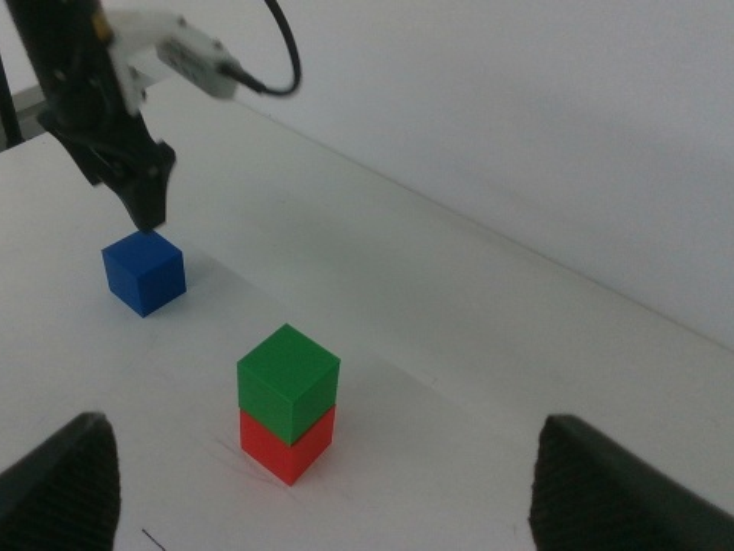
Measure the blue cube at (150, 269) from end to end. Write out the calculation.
Physical size ≈ 7.3 cm
Edge pixels: (111, 289), (181, 254)
Apparent size = √((181 − 111)² + (289 − 254)²) = 78 px
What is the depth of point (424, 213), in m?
0.76
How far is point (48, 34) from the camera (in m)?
0.41
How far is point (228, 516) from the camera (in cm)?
48.7
